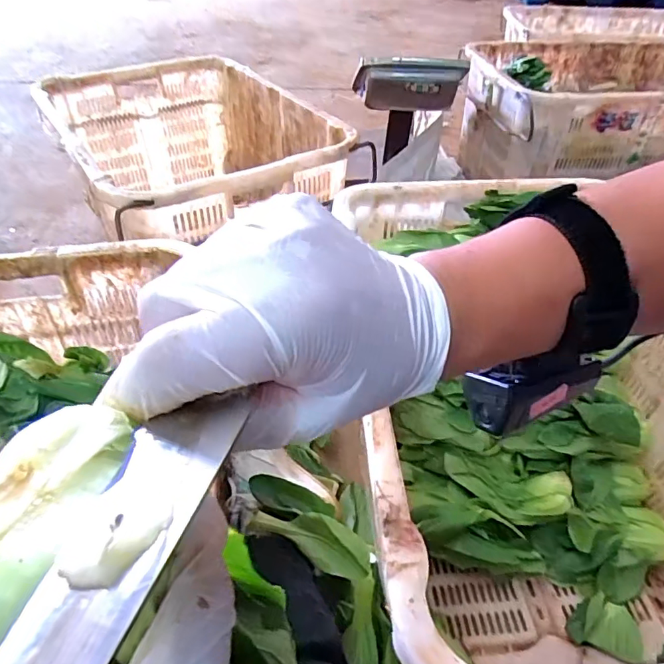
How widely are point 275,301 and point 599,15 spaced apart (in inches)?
88.38

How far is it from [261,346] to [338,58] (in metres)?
2.719

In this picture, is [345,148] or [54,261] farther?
[345,148]

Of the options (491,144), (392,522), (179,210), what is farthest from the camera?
(491,144)

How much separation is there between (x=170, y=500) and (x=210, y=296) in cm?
5.5

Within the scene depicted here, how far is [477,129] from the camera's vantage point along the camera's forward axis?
1274 millimetres

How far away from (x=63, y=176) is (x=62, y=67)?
98.4 centimetres

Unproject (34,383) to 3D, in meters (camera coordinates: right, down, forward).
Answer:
(-0.372, 0.064, 0.618)

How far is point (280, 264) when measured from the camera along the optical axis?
14.0cm

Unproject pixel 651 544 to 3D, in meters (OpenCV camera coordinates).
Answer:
(0.422, 0.281, 0.652)

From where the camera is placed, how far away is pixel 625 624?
60.7 centimetres

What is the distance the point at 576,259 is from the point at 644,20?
2.189 meters

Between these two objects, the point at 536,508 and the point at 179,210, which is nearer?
the point at 536,508

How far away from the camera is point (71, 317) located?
0.653 metres

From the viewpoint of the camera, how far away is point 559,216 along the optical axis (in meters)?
0.209

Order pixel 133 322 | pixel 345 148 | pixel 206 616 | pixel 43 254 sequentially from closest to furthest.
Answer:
1. pixel 206 616
2. pixel 43 254
3. pixel 133 322
4. pixel 345 148

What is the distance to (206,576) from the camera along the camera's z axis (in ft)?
0.421

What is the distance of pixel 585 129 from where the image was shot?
1.156m

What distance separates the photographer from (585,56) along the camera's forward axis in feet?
4.672

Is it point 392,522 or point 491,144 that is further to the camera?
point 491,144

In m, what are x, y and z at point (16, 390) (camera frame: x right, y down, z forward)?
(-0.401, 0.075, 0.627)

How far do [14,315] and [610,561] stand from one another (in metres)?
0.849

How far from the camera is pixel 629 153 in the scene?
1191mm
